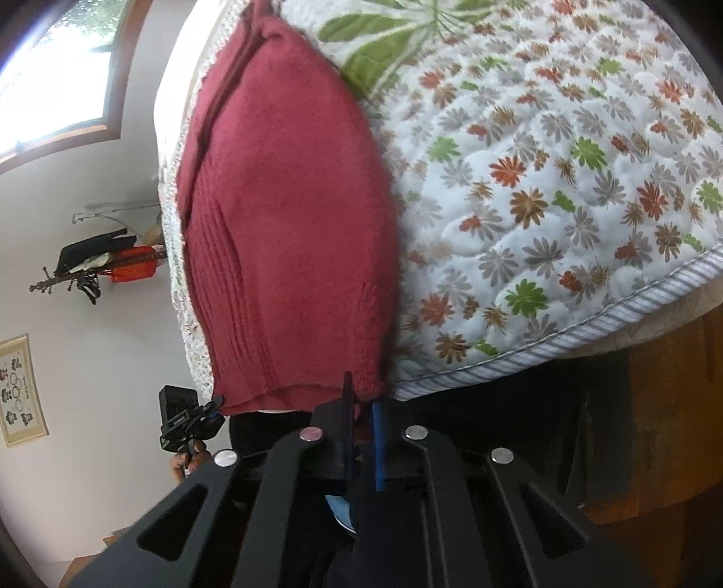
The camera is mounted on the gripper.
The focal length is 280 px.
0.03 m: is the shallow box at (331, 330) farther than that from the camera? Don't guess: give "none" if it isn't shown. none
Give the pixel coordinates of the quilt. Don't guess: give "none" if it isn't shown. (565, 181)
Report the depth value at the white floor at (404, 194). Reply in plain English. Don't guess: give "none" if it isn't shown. none
